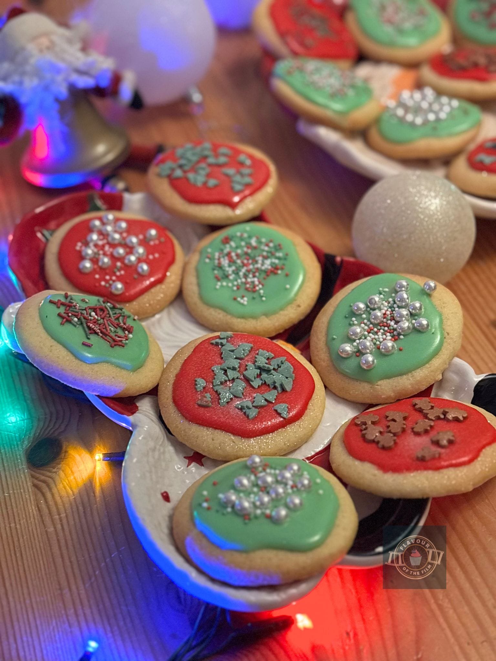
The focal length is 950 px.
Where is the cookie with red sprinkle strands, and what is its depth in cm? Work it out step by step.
Position in the image: (88, 343)
Opposite edges: (18, 312), (160, 373)
Span in the image = √((160 − 18)² + (373 − 312)²) = 155 px
Real span ≈ 6.4 cm
Depth = focal length × real span ÷ span in the image = 950 × 6.4 ÷ 155 = 39.2 cm
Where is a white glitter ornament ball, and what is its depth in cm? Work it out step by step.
Position in the image: (414, 226)
Opposite edges: (354, 217), (475, 237)
Span in the image = √((475 − 354)² + (237 − 217)²) = 123 px
Real span ≈ 5.7 cm
Depth = focal length × real span ÷ span in the image = 950 × 5.7 ÷ 123 = 44.0 cm
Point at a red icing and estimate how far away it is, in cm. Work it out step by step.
Position in the image: (229, 410)
Opposite edges: (174, 384), (311, 395)
Span in the image = √((311 − 174)² + (395 − 384)²) = 137 px
Real span ≈ 5.6 cm
Depth = focal length × real span ÷ span in the image = 950 × 5.6 ÷ 137 = 38.8 cm
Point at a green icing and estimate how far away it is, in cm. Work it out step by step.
Position in the image: (260, 517)
Opposite edges: (191, 508), (338, 508)
Span in the image = 338 − 191 = 147 px
Real span ≈ 5.3 cm
Depth = focal length × real span ÷ span in the image = 950 × 5.3 ÷ 147 = 34.3 cm
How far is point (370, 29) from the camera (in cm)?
57.9
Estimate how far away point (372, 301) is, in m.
0.408
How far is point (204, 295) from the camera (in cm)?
43.5
